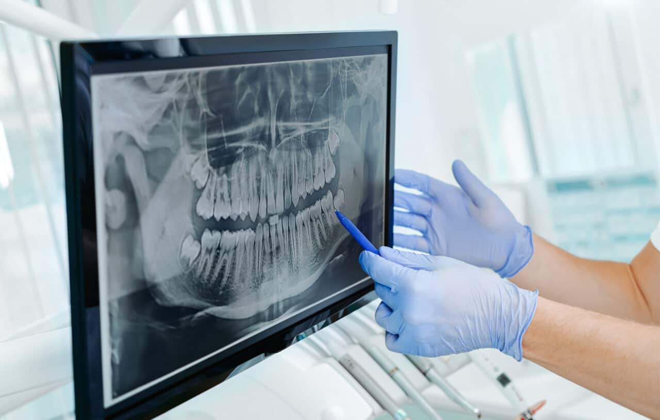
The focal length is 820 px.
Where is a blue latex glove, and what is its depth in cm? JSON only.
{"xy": [445, 304], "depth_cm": 90.7}
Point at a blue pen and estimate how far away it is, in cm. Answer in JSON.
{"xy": [356, 233], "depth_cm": 88.2}
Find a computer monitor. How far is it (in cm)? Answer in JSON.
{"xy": [216, 200], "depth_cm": 74.7}
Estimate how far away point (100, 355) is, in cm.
68.9
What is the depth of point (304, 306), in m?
0.879
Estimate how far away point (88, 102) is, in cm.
64.2
